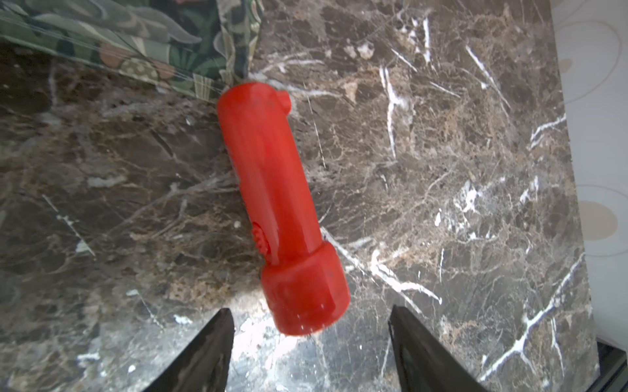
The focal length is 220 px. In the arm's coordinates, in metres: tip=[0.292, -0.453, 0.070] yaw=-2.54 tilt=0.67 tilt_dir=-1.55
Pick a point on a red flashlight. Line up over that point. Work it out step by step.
Red flashlight: at (275, 189)
Where the gripper would land: (301, 309)
Error right in the image ≈ -0.012 m
Error up in the image ≈ 0.055 m
Image right, in the arm's axes = (cos(yaw), sin(yaw)) = (cos(-2.54), sin(-2.54)) = (-0.824, -0.566)
Image up, in the arm's axes = (-sin(yaw), cos(yaw)) = (0.566, -0.824)
Move = error right * image right + error up * image up = -0.012 * (-0.824, -0.566) + 0.055 * (0.566, -0.824) = (0.041, -0.039) m
Target = tip + move = (0.292, -0.453) + (0.041, -0.039) = (0.333, -0.492) m
Length of the move = sqrt(0.041^2 + (-0.039)^2) = 0.057 m
Lined up before the move (within 0.02 m)? 0.057 >= 0.02, so no
